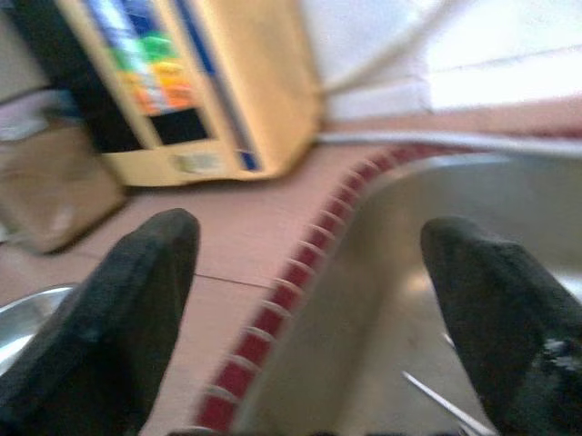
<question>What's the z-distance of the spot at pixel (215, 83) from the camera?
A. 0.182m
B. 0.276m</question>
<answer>B. 0.276m</answer>
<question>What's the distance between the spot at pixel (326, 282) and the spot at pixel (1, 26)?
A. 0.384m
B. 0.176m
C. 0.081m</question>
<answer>A. 0.384m</answer>
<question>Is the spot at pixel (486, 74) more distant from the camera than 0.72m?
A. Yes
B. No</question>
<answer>B. No</answer>
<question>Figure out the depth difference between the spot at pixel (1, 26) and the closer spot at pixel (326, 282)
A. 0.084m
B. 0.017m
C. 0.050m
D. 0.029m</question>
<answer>A. 0.084m</answer>
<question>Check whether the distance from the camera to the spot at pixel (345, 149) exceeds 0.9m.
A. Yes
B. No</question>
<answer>B. No</answer>
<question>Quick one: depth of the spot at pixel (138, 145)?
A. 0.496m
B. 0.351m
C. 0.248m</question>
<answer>B. 0.351m</answer>
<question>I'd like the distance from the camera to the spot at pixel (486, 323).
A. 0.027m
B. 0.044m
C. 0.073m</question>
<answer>C. 0.073m</answer>
